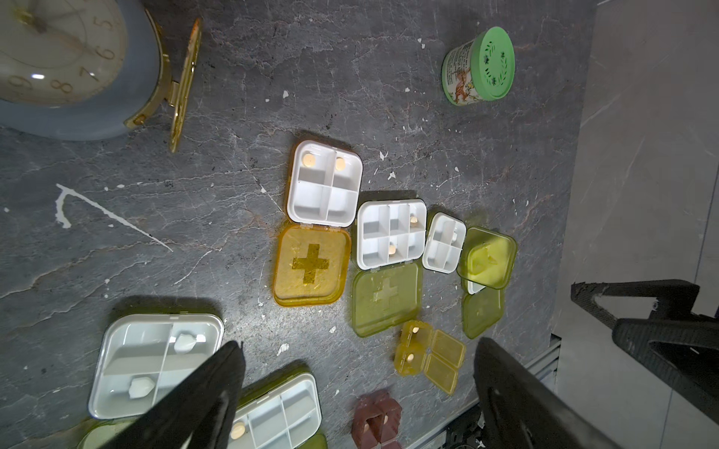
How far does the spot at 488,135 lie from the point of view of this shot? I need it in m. Around 0.364 meters
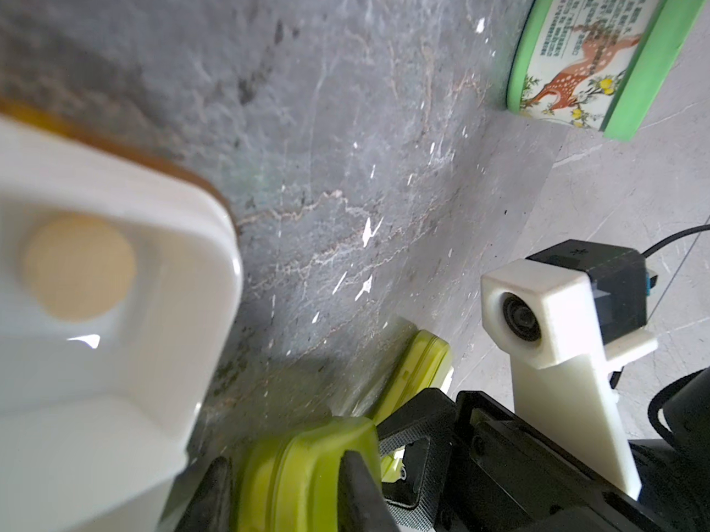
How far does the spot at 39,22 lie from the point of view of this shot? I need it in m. Around 0.031 meters
